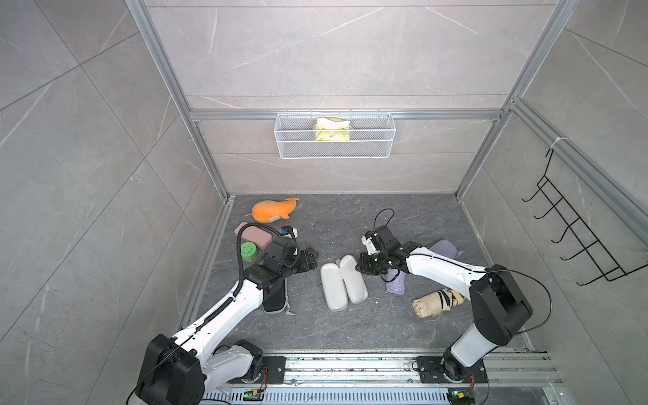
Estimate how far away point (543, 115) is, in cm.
79.1
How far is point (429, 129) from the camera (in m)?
1.001
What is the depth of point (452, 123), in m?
0.980
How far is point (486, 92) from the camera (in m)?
0.891
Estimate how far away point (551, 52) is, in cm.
75.7
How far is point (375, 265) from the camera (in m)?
0.775
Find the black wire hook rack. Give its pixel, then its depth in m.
(572, 223), 0.690 m
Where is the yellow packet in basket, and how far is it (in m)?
(328, 128), 0.888 m
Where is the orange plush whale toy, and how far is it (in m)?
(264, 212), 1.091 m
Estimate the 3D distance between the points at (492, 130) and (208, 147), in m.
1.175
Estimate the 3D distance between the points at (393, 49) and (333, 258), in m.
0.758
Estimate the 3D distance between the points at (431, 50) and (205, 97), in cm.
79.3
